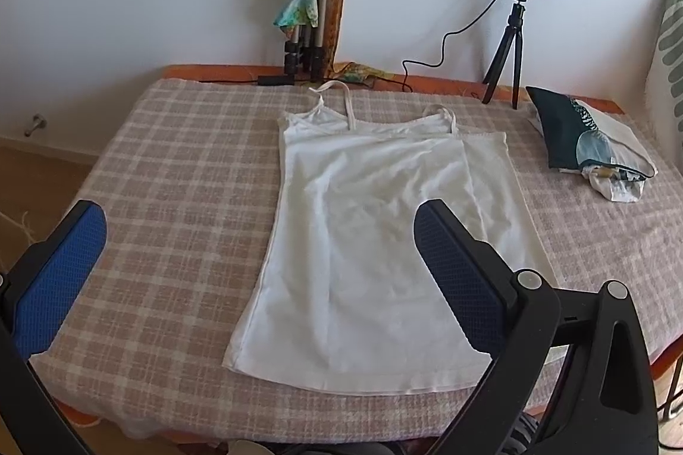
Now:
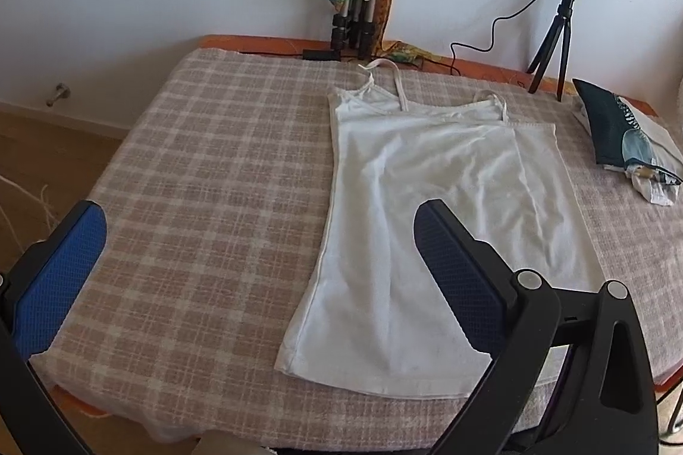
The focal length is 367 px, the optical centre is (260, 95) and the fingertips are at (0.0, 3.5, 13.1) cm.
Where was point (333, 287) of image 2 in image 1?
[275, 294]
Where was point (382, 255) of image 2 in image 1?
[322, 265]
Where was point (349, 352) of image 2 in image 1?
[291, 351]
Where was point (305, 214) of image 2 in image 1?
[252, 229]
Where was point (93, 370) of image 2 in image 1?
[68, 370]
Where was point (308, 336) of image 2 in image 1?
[253, 338]
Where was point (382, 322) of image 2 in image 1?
[321, 324]
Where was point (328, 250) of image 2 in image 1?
[271, 261]
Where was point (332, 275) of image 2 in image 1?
[275, 283]
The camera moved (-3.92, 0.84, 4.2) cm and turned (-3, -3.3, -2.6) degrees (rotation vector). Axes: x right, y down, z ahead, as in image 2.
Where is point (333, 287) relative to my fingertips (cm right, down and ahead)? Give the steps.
In image 1: (275, 294)
Lens distortion: too large to triangulate
Depth by eye ≈ 28.6 cm
Right of the camera ≈ 6.4 cm
Down from the camera ≈ 16.8 cm
From the fingertips = (right, down, depth) - fingertips = (6.4, 16.8, 28.6) - (0.0, 3.5, 13.1) = (6.4, 13.3, 15.5) cm
Would the fingertips close on that exact spot? no
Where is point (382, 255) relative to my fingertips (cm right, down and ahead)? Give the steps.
In image 1: (322, 265)
Lens distortion: too large to triangulate
Depth by eye ≈ 31.0 cm
Right of the camera ≈ 11.6 cm
Down from the camera ≈ 15.1 cm
From the fingertips = (right, down, depth) - fingertips = (11.6, 15.1, 31.0) - (0.0, 3.5, 13.1) = (11.6, 11.6, 17.9) cm
Would the fingertips close on that exact spot? no
